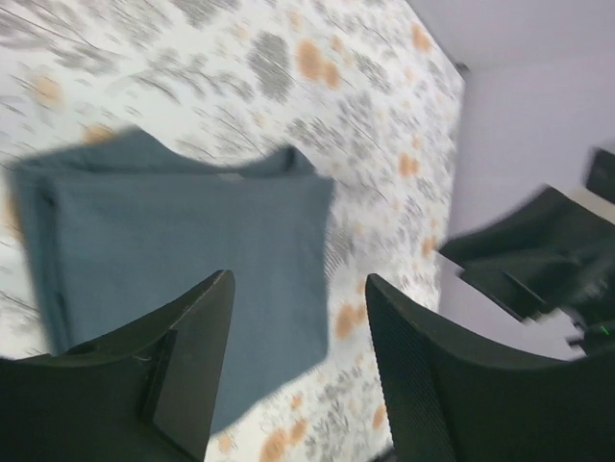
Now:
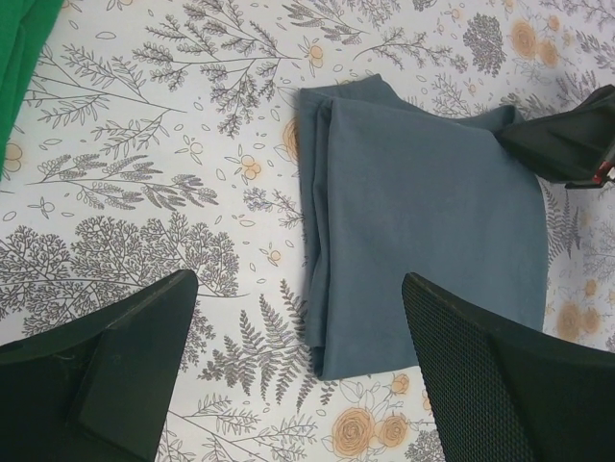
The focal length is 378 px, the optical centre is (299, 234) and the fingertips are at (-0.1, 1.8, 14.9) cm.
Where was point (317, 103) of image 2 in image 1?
[39, 184]
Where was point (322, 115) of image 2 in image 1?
[46, 199]
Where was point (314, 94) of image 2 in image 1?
[35, 174]
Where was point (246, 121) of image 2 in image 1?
out of view
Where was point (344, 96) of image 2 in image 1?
[86, 163]
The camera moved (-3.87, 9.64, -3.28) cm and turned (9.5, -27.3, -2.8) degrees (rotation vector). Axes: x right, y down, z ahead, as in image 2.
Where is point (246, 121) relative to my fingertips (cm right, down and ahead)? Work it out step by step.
Same point in image 1: out of view, so can't triangulate
Depth ≈ 27.4 cm
Right of the camera = (x - centre x) · depth / focal length = (246 - 299) · 27.4 / 378 = -3.8 cm
Down from the camera = (y - centre y) · depth / focal length = (121 - 234) · 27.4 / 378 = -8.2 cm
Offset = (right, down, depth) - fingertips = (-3.8, -8.2, 27.4) - (-0.1, 1.8, 14.9) = (-3.7, -10.0, 12.5) cm
Would closing now pinch that exact spot? no
